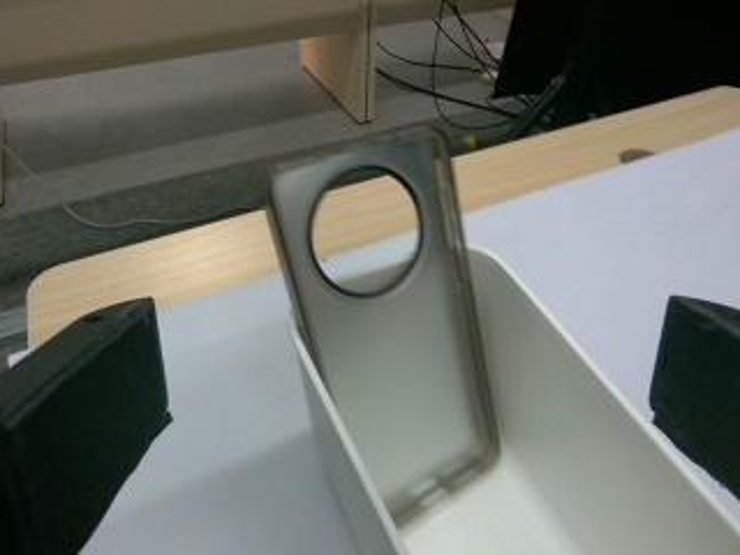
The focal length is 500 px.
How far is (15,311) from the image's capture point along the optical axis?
3.942 feet

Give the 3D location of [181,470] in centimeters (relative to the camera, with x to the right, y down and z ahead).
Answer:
(-9.5, 9.8, 25.2)

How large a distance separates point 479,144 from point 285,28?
721mm

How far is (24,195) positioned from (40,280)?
1422 millimetres

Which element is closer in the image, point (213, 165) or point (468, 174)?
point (468, 174)

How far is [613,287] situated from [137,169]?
62.93 inches

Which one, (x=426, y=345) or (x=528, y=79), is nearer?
(x=426, y=345)

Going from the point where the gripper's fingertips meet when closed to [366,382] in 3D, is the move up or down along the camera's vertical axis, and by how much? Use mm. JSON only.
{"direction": "down", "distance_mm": 37}

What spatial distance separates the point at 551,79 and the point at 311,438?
154.6cm

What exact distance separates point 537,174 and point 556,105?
1.159 metres

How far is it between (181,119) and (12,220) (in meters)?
0.671

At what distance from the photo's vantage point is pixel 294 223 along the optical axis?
0.600ft

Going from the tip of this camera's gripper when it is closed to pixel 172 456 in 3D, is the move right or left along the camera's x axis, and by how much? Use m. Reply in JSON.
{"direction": "left", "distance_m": 0.111}

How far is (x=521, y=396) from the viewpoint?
22.6cm

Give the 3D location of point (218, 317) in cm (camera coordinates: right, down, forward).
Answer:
(-9.7, 2.6, 32.2)

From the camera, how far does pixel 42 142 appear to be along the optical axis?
1.718 meters

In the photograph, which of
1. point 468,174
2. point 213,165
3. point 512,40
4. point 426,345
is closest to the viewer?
point 426,345

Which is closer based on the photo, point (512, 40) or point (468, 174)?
point (468, 174)

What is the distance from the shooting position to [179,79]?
6.715 feet

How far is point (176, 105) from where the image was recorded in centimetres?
190.5

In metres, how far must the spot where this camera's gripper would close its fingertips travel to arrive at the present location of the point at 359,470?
0.066

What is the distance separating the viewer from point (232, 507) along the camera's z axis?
24.0 cm

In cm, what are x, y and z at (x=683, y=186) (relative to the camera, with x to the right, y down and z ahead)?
(27.3, -8.0, 43.6)

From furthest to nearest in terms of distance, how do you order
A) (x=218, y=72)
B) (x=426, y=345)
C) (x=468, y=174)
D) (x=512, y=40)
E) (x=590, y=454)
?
(x=218, y=72) > (x=512, y=40) > (x=468, y=174) > (x=426, y=345) > (x=590, y=454)

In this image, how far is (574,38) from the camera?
1.386m

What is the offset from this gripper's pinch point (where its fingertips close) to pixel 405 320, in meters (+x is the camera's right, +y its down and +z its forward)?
(0.006, 0.011, 0.103)

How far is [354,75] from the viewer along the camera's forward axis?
172.0 cm
